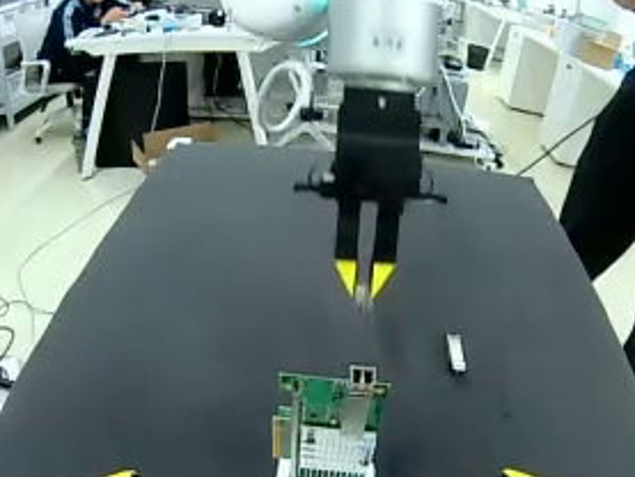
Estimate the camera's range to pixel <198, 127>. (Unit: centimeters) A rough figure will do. Approximately 244 cm.
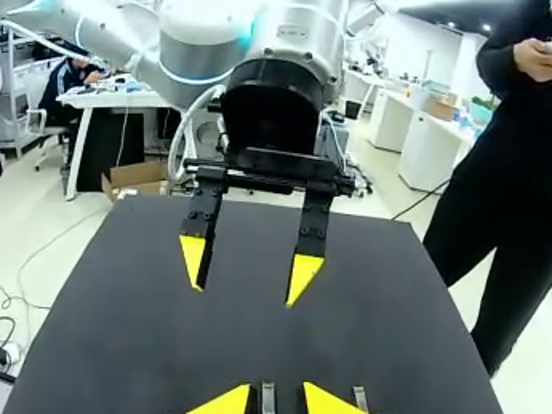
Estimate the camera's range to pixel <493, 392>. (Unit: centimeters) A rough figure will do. Approximately 36 cm.
